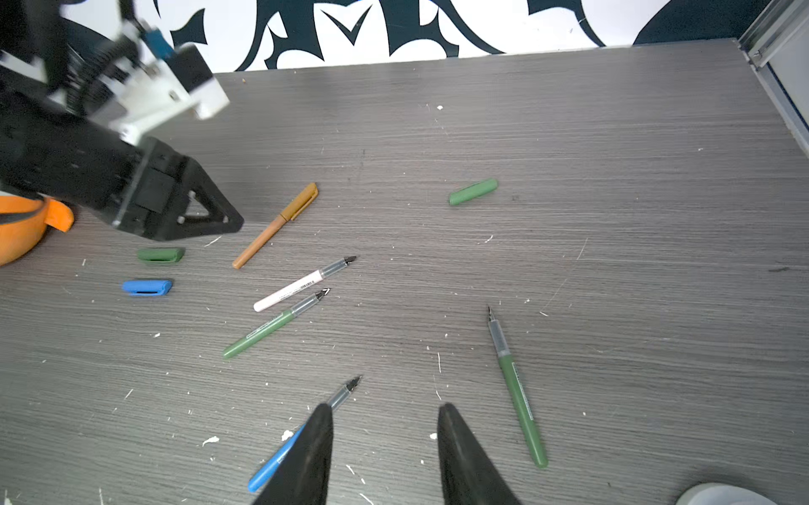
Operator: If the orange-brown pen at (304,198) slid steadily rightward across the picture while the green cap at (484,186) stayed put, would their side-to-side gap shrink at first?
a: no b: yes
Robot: b
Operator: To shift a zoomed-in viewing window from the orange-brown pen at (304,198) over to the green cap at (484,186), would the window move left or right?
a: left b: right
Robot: b
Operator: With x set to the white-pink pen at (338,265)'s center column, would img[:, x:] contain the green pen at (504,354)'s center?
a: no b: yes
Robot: b
